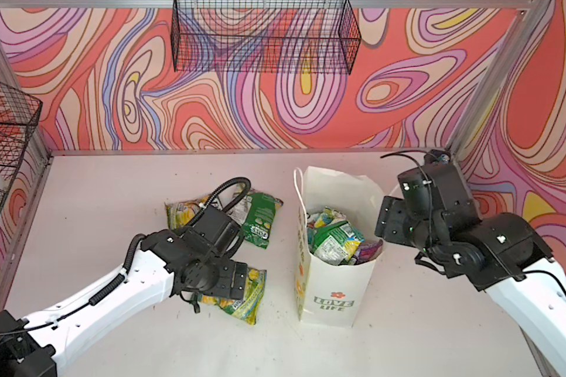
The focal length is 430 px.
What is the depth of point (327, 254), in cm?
79.4
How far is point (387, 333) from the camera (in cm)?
90.3
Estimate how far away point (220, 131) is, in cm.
123.4
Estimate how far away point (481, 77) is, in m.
1.10
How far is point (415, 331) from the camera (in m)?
0.92
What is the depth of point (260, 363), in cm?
86.0
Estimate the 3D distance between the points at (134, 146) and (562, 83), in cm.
103.5
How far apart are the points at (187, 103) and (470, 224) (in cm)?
80.2
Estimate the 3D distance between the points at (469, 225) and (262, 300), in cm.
51.4
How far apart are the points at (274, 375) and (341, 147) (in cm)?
69.9
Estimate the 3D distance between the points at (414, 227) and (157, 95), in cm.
77.2
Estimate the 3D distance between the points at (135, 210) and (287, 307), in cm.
45.4
